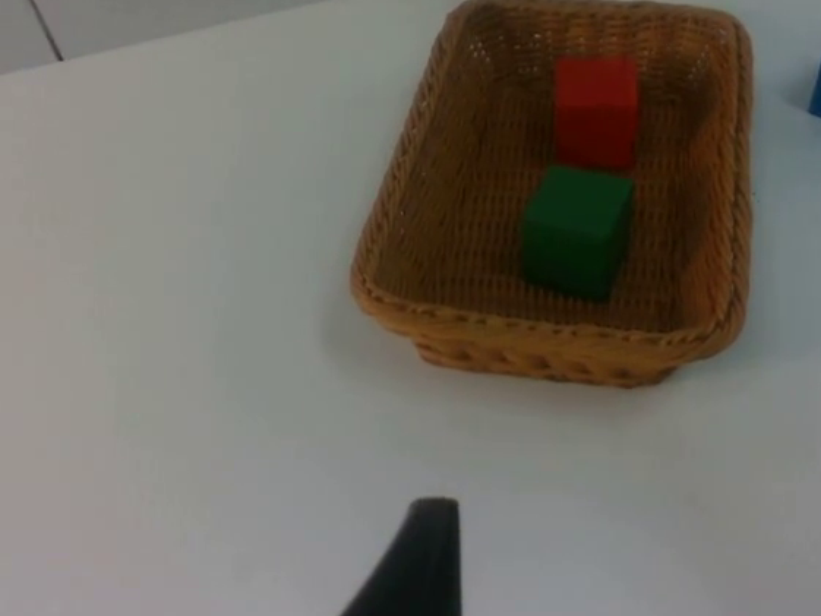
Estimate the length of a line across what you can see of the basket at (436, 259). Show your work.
Real size ≈ 19.5 cm
Edge pixels: (388, 170), (750, 205)
Apparent size = √((750 − 388)² + (205 − 170)²) = 364 px
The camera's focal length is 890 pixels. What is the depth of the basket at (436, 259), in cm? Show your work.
Distance from the camera = focal length × real size / apparent size = 890 × 19.5 / 364 = 47.7 cm
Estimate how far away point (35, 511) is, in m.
0.443
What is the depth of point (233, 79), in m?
0.667
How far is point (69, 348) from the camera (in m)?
0.509
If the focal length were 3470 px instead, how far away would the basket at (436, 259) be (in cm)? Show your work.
Distance from the camera = focal length × real size / apparent size = 3470 × 19.5 / 364 = 185.9 cm
